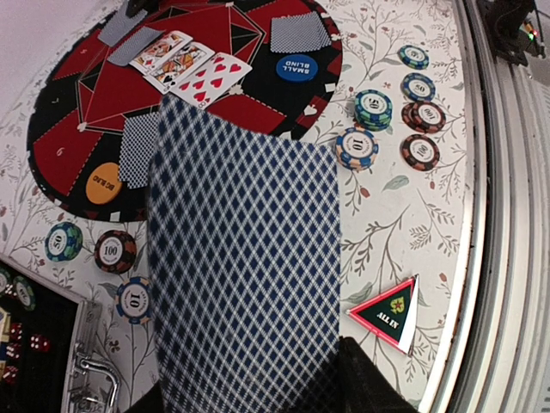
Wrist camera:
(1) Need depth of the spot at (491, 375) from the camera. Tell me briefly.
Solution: The camera sees the spot at (491, 375) at a depth of 6.9 inches.
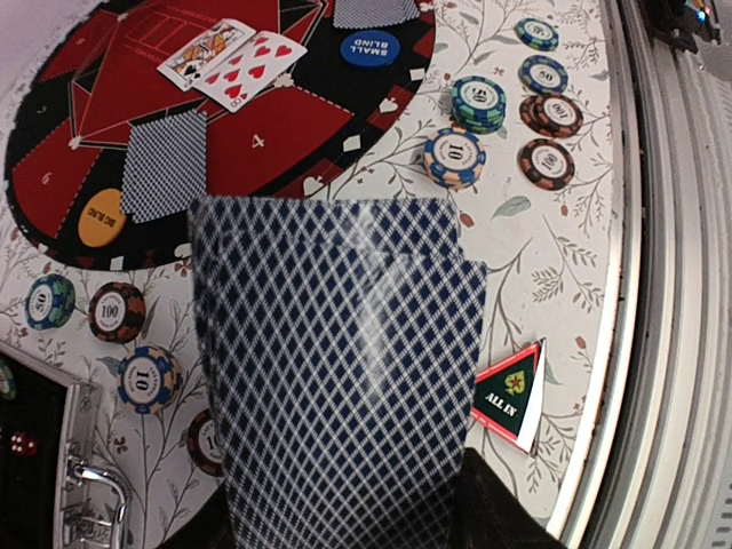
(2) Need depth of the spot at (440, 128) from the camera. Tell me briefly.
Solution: The camera sees the spot at (440, 128) at a depth of 10.1 inches.
